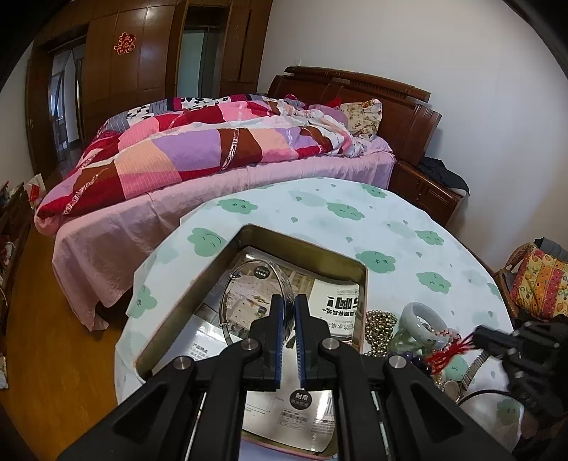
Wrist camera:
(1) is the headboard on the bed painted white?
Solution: no, it's dark brown wood
(2) Which is nearer to us in this shot, the open tin box at (362,283) or the bed at (212,156)?
Solution: The open tin box.
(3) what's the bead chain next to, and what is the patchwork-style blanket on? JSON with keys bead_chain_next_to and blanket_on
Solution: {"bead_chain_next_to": "roll of tape", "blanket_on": "bed"}
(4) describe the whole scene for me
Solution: A bedroom seen from a gripper camera, with black gripper fingers reaching in at the bottom. In front is a table with a pale leaf-patterned cover, holding an open container and a small pile of jewelry-like items. Behind it is a bed with a colorful patchwork-style blanket, with dark wooden doors at the back left.
